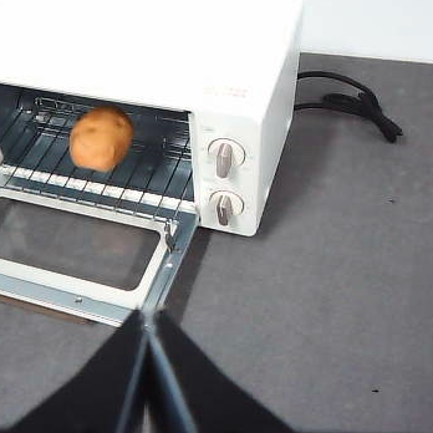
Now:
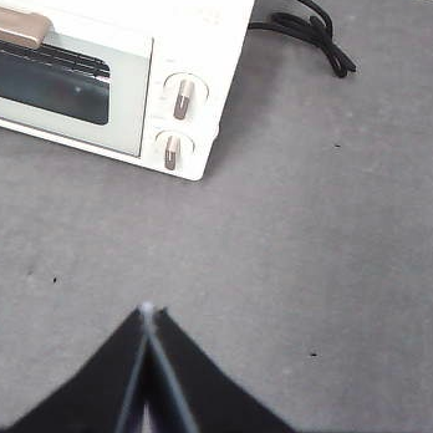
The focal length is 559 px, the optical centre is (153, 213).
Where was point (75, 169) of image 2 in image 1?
[149, 235]
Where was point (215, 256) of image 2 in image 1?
[275, 303]
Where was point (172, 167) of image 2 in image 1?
[225, 222]
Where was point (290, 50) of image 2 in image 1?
[342, 123]
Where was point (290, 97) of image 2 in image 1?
[343, 163]
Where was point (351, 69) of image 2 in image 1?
[398, 133]
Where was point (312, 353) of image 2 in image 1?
[374, 390]
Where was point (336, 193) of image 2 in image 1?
[392, 243]
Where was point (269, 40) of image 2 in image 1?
[320, 117]
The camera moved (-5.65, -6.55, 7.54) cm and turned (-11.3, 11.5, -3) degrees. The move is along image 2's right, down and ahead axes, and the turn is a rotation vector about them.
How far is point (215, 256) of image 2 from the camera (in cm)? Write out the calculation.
Same point in image 1: (275, 303)
Lens distortion: small
With the camera's turn undone = (275, 303) rotated by (11.3, -11.5, 3) degrees = (158, 194)
Parallax in y = 194 - 256 = -62 px
Pixels from centre = 194 - 213 = -19 px
Depth = (focal length * move down - pixels from centre * move ahead) / parallax = (559 * (-6.55) - (-19) * 7.54) / (-62) = (-3661.45 - (-143.26)) / (-62) = -3518.19 / (-62) = 56.7 cm
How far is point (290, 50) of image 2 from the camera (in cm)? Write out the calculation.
Same point in image 1: (342, 123)
Lens distortion: small
With the camera's turn undone = (342, 123) rotated by (11.3, -11.5, 3) degrees = (237, 19)
Parallax in x = 237 - 290 = -53 px
Pixels from centre = 237 - 153 = 84 px
Depth = (focal length * move right - pixels from centre * move ahead) / parallax = (559 * (-5.65) - 84 * 7.54) / (-53) = (-3158.35 - 633.36) / (-53) = -3791.71 / (-53) = 71.5 cm
